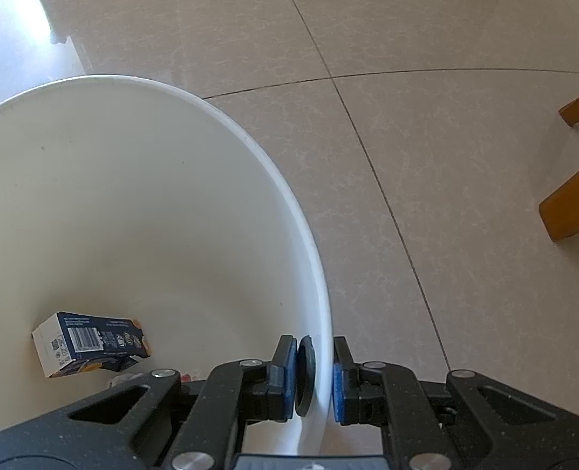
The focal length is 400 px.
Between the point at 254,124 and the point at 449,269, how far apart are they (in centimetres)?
29.0

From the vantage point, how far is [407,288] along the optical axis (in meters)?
0.41

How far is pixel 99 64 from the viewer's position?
52.0 centimetres

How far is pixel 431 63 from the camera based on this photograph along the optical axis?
55.1 cm

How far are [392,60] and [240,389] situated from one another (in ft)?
1.88

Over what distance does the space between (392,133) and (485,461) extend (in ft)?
1.57

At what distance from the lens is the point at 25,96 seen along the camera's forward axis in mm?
151

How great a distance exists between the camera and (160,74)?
0.51 m

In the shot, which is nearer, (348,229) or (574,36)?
(348,229)

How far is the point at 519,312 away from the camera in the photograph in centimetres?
40.5

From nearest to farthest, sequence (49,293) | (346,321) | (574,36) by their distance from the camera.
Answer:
(49,293) < (346,321) < (574,36)

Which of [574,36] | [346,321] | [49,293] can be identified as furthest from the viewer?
[574,36]

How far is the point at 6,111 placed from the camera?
15.0 cm

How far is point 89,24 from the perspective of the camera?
22.05 inches

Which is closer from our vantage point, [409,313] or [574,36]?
[409,313]

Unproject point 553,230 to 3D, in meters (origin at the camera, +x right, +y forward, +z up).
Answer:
(0.341, 0.437, 0.010)

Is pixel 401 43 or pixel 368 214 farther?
pixel 401 43

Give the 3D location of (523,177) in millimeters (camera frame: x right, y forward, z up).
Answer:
(319, 479, 83)

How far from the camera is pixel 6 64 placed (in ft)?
1.72

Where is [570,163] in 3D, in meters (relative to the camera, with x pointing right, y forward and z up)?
(0.428, 0.499, 0.118)

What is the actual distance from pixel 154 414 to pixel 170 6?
68.3 cm

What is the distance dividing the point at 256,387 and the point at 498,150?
1.715ft

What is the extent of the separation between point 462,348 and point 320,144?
0.29m
